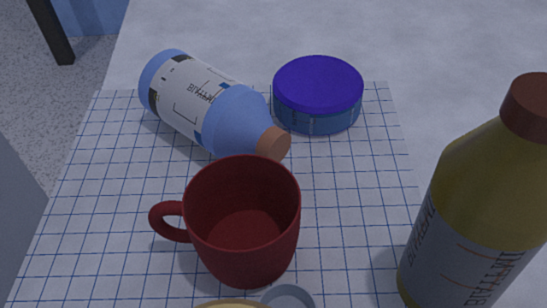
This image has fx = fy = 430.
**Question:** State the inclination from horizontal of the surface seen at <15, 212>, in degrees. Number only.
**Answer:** 90

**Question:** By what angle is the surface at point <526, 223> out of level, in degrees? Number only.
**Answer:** 62

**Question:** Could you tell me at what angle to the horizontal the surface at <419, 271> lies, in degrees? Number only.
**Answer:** 90

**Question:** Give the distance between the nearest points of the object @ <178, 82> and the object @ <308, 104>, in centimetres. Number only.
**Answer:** 1.5

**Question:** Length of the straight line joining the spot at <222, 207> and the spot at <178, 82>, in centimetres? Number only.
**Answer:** 11.2

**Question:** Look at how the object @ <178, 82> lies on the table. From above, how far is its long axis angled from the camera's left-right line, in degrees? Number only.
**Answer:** 41

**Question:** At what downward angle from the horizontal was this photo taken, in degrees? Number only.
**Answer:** 48

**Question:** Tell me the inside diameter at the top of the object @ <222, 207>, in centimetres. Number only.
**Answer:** 7.4

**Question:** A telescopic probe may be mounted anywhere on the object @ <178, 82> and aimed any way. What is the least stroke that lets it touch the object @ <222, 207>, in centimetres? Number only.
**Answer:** 2.1

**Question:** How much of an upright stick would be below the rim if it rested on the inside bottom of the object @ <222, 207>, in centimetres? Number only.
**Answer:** 6.0

